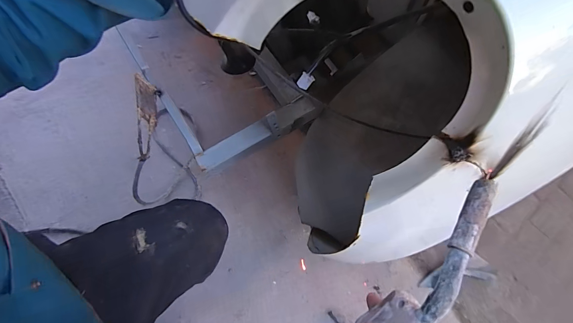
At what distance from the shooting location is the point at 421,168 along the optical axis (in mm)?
312

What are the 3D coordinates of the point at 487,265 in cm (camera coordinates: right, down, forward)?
(66.3, 34.2, 99.5)

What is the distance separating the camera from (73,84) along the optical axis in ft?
3.613

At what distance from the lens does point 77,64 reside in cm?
116.6

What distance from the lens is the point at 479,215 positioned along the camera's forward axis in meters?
0.227

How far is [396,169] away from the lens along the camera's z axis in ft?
1.085

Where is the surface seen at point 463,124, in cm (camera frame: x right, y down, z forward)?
(16.3, -3.4, 27.7)

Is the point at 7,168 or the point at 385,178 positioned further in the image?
the point at 7,168

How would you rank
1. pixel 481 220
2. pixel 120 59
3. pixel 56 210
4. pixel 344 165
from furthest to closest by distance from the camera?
pixel 120 59, pixel 56 210, pixel 344 165, pixel 481 220

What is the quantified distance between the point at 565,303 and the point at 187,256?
1.197 m

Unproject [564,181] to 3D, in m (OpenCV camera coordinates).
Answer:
(1.019, 0.074, 1.105)

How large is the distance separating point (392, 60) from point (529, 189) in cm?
29.2

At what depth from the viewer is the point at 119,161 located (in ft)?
3.286

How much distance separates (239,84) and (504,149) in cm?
108.1

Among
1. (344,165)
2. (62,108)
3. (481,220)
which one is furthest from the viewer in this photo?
(62,108)

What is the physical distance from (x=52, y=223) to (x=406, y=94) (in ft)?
3.165

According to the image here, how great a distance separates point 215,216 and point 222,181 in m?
0.377

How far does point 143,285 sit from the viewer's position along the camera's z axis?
0.510 m

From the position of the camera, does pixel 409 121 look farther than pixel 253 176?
No

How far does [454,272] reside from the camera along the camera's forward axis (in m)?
0.216

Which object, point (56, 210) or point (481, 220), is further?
point (56, 210)

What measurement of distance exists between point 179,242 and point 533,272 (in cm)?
114.2

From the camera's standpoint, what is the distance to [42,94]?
1054mm
